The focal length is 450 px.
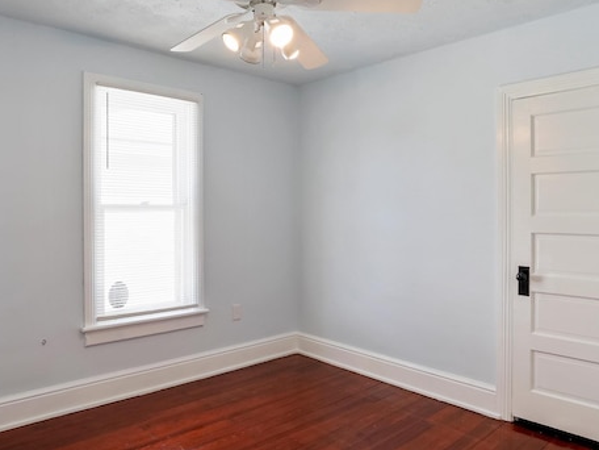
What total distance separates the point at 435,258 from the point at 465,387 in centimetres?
92

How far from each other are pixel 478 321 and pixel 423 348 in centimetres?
49

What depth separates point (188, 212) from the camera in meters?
3.63

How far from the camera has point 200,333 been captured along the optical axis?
3.68m

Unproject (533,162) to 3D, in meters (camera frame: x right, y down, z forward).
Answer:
(1.46, -0.39, 2.94)

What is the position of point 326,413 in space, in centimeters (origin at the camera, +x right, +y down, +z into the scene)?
(17, 128, 309)

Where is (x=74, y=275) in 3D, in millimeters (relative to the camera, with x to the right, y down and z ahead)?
(-1556, 349, 2985)

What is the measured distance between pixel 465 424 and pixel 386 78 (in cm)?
259

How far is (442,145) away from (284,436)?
7.48ft

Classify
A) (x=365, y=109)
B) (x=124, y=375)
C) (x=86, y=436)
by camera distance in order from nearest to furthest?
1. (x=86, y=436)
2. (x=124, y=375)
3. (x=365, y=109)

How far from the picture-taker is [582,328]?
2807mm

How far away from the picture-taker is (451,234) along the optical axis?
11.0 ft

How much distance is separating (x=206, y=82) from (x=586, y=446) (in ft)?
11.8

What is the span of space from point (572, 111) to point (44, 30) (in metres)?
3.35

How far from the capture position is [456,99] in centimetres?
331

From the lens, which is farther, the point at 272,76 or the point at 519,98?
the point at 272,76

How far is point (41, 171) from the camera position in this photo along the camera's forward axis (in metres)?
2.83

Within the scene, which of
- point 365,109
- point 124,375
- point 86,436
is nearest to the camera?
point 86,436

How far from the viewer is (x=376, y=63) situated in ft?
12.3

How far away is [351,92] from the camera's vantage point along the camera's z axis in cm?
394

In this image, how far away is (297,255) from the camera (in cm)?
444

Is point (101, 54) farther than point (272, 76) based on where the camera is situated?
No

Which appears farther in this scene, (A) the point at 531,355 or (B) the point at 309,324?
(B) the point at 309,324
